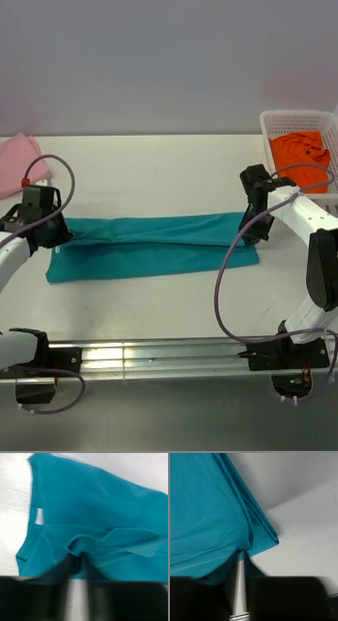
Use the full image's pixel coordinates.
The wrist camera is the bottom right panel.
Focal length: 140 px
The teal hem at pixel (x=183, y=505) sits nine centimetres from the gripper's fingertips.
